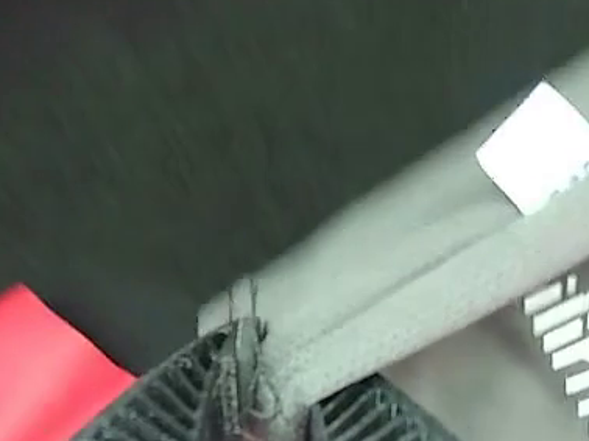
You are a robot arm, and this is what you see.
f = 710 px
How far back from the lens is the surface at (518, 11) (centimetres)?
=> 19.5cm
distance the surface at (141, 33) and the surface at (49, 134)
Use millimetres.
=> 40mm
